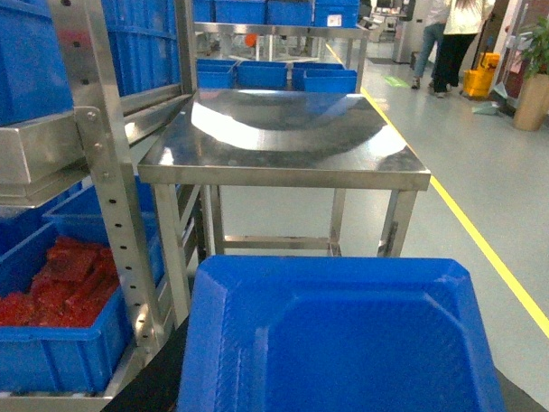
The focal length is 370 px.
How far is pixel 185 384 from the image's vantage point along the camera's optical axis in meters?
0.071

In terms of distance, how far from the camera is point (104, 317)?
708 millimetres

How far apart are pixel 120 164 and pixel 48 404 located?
0.508 meters

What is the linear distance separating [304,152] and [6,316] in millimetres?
727

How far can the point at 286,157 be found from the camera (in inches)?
28.67

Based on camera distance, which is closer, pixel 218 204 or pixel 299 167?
pixel 299 167

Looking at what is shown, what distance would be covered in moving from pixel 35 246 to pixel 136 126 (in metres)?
0.565

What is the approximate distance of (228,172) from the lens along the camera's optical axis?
0.677m

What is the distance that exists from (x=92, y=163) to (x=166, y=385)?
57.7 centimetres

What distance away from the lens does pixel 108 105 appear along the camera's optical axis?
1.793ft

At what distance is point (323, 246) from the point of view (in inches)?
58.68

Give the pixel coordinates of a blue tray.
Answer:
(339, 348)

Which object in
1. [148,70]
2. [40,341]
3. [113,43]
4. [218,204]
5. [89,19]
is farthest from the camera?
[218,204]

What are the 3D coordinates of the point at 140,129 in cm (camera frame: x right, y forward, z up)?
(-26.3, 72.6, 15.0)

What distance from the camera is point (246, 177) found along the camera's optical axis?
2.237 feet

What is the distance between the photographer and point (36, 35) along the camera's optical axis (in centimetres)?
58.9

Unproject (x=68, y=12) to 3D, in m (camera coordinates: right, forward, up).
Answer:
(-0.265, 0.478, 0.250)

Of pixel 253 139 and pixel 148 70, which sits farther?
pixel 148 70
